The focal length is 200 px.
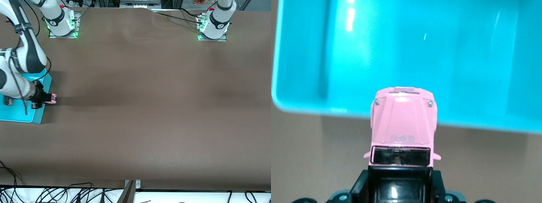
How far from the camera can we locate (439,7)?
31.0cm

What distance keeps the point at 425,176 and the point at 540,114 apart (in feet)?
0.67

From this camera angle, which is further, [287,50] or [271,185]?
[271,185]

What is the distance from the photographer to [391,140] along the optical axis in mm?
150

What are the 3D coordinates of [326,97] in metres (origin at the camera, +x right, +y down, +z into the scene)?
(-0.114, -0.005, 0.291)

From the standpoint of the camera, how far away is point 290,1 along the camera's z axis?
20.3 cm

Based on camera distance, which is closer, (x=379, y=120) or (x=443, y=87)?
(x=379, y=120)

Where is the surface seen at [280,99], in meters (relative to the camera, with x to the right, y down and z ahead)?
(-0.125, -0.002, 0.203)

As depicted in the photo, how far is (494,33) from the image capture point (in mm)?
320

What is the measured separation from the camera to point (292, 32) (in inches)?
8.32

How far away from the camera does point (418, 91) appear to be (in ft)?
0.52

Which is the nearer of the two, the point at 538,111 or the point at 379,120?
the point at 379,120

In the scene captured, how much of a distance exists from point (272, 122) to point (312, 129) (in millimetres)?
52

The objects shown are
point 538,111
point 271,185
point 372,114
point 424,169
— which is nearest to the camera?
point 424,169

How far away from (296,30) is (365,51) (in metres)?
0.10

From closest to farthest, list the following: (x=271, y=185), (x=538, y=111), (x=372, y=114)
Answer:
1. (x=372, y=114)
2. (x=538, y=111)
3. (x=271, y=185)

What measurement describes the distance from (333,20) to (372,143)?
22.1 cm

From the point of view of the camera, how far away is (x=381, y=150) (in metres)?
0.15

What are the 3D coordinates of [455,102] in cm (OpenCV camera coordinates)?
(7.8, 0.2, 31.3)

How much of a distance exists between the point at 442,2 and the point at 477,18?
0.06 m

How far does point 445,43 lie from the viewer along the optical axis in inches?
12.27

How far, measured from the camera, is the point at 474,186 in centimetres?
31.2

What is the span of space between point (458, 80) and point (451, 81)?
10 mm
